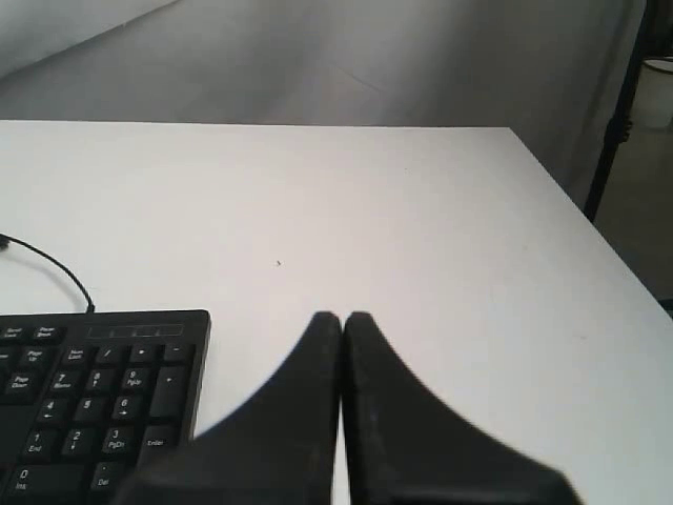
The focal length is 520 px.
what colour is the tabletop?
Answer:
the tabletop is white.
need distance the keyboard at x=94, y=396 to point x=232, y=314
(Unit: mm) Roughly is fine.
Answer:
111
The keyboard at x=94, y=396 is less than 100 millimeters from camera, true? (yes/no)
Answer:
no
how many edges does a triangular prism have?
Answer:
a triangular prism has nine edges.
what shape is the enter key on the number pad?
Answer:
a tall rectangle
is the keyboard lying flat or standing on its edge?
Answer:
lying flat
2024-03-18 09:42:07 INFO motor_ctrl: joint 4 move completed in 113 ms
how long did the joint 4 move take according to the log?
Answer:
the joint 4 move took 113 ms.
